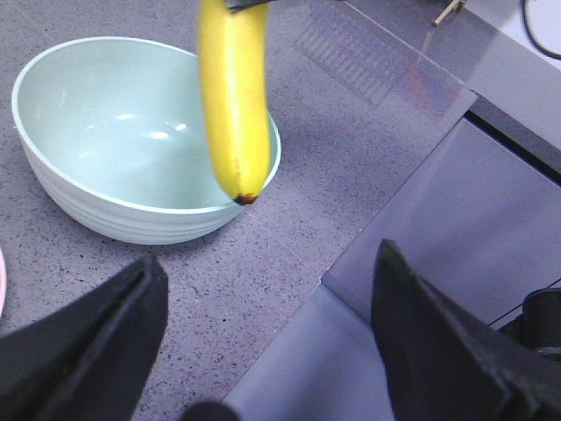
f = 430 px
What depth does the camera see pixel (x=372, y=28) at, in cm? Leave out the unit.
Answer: 91
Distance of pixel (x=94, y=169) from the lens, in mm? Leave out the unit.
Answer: 373
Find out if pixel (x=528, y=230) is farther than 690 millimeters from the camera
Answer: yes
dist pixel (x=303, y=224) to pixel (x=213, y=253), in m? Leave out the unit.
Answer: 0.11
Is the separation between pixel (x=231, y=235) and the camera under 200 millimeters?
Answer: no
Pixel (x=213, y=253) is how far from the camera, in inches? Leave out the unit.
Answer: 15
